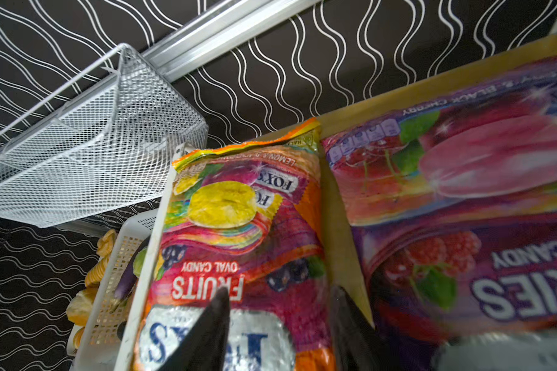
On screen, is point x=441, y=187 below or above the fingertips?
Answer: above
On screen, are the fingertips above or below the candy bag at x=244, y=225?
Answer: below
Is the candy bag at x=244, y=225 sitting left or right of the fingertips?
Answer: left
